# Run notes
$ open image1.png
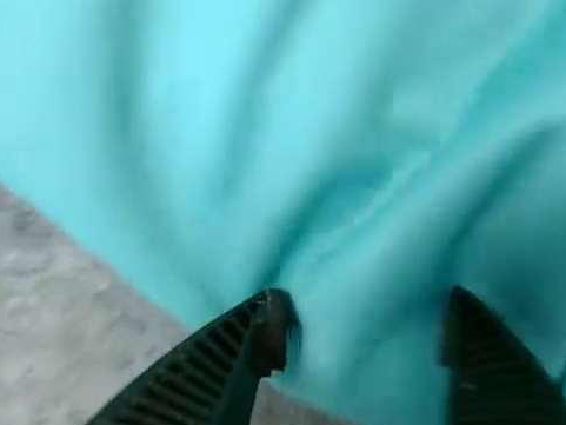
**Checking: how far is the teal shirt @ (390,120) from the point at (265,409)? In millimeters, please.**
78 mm

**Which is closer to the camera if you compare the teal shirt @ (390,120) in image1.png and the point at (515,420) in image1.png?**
the point at (515,420) in image1.png

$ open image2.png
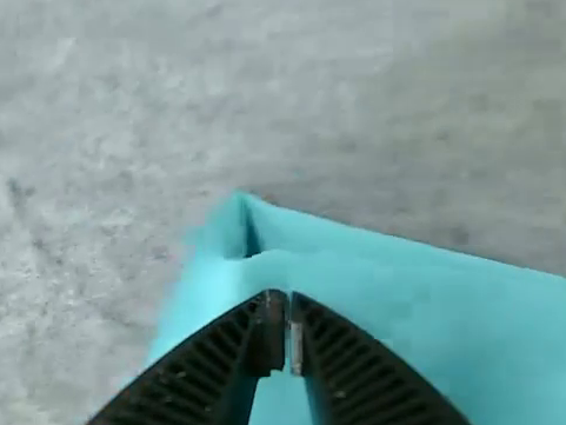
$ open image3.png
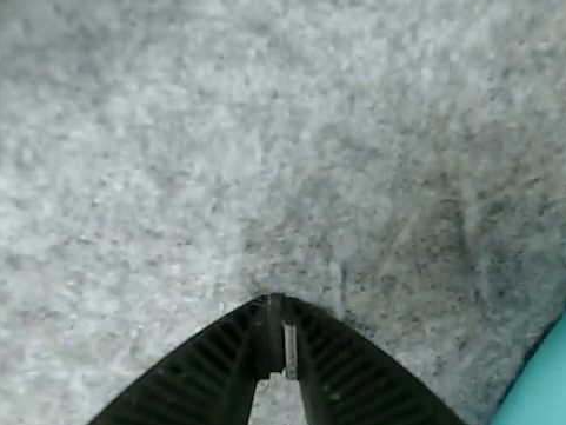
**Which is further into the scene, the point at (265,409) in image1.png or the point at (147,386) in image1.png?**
the point at (265,409) in image1.png

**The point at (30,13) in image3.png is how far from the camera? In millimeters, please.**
97 mm

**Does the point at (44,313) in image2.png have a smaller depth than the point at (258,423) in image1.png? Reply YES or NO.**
NO

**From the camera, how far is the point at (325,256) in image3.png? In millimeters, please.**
113 mm

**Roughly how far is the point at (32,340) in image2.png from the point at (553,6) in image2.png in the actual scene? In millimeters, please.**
182 mm

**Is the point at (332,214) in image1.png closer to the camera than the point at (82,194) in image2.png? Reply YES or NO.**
YES

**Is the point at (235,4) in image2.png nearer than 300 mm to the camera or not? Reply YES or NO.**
YES

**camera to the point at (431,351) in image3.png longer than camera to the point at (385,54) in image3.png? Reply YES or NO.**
YES

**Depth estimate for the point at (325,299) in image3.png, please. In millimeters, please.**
117 mm

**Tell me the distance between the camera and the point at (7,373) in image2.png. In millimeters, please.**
161 mm

